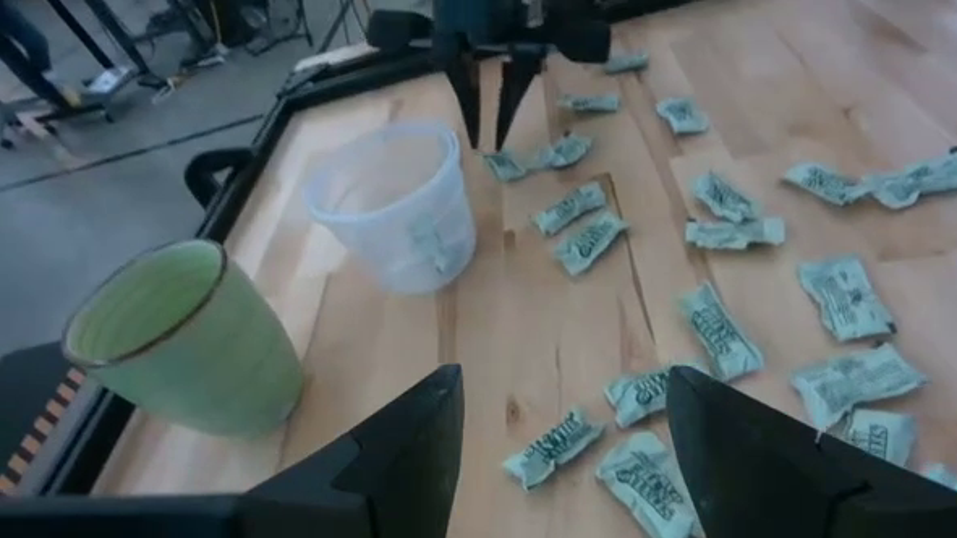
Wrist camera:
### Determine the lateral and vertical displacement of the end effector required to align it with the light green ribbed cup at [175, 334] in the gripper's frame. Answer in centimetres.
left by 17.2 and down by 4.4

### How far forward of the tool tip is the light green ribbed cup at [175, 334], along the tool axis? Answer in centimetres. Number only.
12.6

